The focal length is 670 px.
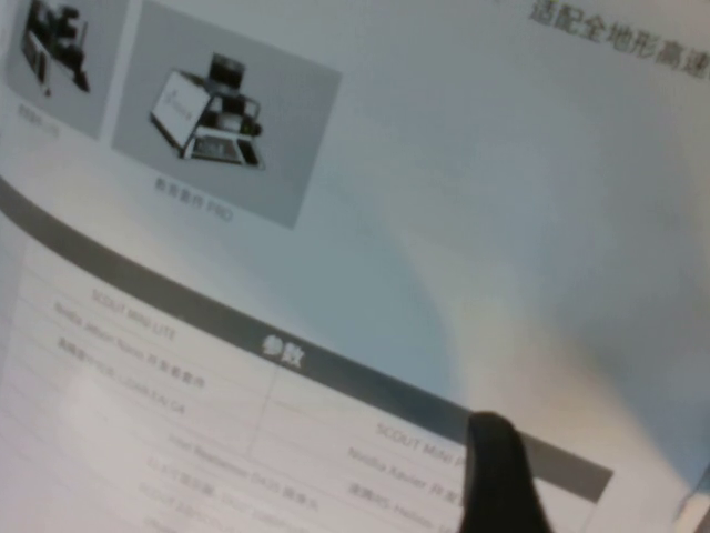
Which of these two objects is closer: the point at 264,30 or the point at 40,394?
the point at 264,30

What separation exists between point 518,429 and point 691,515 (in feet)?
0.123

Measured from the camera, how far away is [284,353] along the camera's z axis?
148 mm

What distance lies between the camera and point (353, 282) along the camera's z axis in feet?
0.460

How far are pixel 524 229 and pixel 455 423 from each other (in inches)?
1.69

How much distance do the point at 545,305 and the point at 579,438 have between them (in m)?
0.028

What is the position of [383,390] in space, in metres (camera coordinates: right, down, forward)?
(0.006, 0.023, 0.143)

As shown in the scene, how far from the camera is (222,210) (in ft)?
0.479

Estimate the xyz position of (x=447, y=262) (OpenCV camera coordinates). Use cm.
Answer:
(1.9, -0.4, 13.5)

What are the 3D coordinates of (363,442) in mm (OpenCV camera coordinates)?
(2, 35, 147)

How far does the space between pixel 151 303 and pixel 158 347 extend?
1.0cm

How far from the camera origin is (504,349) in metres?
0.136

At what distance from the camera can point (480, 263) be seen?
133mm

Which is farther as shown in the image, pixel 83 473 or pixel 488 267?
pixel 83 473

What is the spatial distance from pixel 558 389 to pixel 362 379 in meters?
0.040

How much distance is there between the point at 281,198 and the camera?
0.141m

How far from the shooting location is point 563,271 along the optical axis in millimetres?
129

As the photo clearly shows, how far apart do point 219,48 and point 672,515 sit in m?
0.132

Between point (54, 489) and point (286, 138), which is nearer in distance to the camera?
point (286, 138)

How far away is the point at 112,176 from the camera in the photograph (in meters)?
0.154

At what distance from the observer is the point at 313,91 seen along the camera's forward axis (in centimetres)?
13.5
